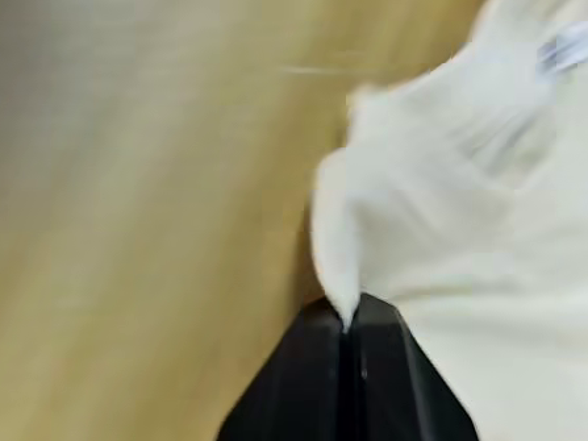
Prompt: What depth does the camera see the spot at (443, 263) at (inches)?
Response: Approximately 4.2in.

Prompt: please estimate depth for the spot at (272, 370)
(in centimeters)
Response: It's about 6.4cm away.

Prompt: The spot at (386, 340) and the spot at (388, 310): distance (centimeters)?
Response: Roughly 0.9cm in a straight line.

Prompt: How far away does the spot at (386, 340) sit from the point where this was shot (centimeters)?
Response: About 6.5cm.

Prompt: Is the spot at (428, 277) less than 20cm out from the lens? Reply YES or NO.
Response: YES

